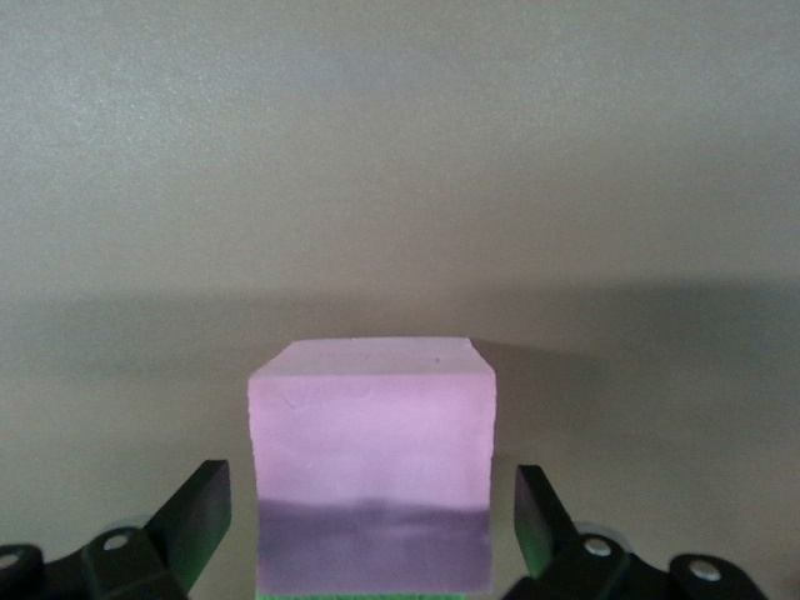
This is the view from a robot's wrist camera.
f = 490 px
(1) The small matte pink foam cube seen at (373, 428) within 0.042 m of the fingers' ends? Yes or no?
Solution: no
